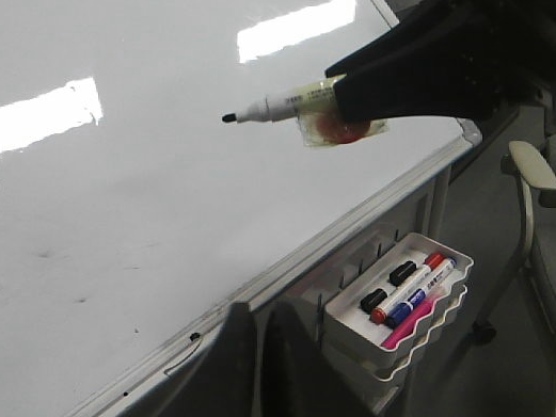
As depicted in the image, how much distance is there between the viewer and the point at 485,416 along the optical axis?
4.421 ft

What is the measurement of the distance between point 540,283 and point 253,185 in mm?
875

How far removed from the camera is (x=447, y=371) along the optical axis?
1.462 meters

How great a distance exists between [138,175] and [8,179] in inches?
3.15

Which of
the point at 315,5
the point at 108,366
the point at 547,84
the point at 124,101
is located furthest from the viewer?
the point at 315,5

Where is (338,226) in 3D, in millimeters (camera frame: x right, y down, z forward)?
(50, 15, 438)

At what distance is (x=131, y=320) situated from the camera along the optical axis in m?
0.318

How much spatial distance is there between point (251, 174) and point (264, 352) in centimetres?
31.5

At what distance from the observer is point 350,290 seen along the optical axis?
0.604 m

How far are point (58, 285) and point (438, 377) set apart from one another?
52.58 inches

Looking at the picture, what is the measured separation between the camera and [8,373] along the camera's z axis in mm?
274

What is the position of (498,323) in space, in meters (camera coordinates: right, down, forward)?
(0.656, 0.342, 1.613)

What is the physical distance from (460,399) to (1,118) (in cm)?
135.5

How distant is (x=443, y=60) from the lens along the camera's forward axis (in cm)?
24.7

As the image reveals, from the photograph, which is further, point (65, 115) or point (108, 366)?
point (65, 115)

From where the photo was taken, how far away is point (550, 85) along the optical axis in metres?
0.211

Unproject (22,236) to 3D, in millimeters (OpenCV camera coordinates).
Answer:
(-147, 16, 301)

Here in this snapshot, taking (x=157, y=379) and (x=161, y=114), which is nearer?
(x=157, y=379)

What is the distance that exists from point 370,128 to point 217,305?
0.520 feet

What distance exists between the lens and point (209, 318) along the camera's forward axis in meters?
0.344

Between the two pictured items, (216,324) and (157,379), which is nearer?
(157,379)

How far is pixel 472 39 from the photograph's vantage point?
240 mm

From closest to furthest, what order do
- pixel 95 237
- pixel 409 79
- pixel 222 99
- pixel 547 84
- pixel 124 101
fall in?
pixel 547 84, pixel 409 79, pixel 95 237, pixel 124 101, pixel 222 99
